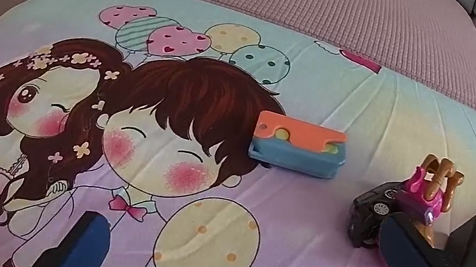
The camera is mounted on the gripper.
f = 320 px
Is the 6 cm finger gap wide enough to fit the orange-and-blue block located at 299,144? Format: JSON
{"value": true}
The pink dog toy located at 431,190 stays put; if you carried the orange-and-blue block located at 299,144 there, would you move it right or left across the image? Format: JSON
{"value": "right"}
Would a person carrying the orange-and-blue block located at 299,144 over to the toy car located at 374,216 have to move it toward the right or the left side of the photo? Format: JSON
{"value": "right"}
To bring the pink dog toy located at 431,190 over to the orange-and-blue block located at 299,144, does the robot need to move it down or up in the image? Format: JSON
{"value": "up"}
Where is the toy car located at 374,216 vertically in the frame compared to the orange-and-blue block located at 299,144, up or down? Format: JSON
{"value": "down"}
